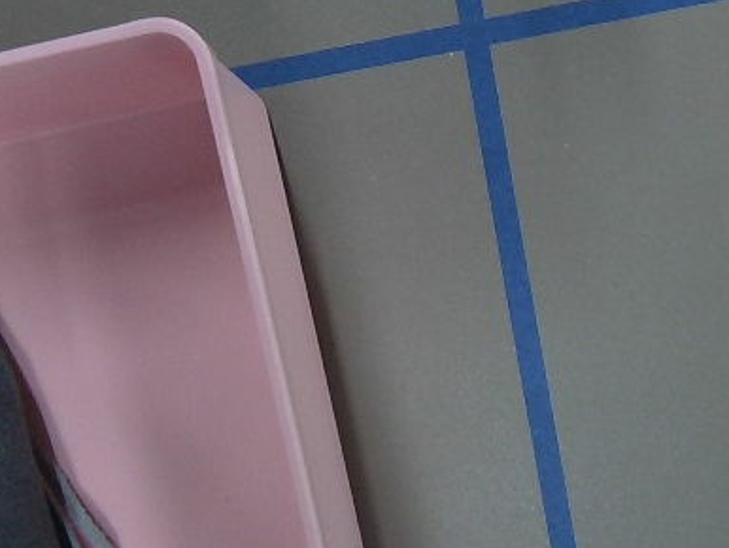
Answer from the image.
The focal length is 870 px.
camera depth of point column 0, row 513 = 33.4 centimeters
camera depth of point column 418, row 344 = 35.1 centimeters
point column 150, row 27 depth (from camera) = 24.2 centimeters
point column 17, row 208 or point column 276, row 365 nearer camera = point column 276, row 365
depth of point column 378, row 460 = 35.9 centimeters
lens-to-point column 525, row 51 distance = 33.1 centimeters
